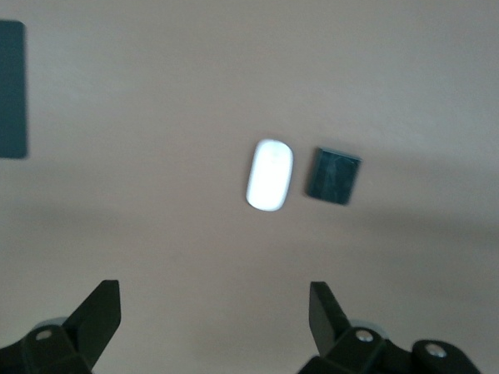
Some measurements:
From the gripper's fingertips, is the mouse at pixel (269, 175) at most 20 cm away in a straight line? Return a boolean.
False
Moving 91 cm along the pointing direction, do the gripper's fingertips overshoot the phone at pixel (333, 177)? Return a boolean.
True
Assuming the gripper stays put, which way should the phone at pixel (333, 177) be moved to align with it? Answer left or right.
Left.
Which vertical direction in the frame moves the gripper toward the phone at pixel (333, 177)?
Up.
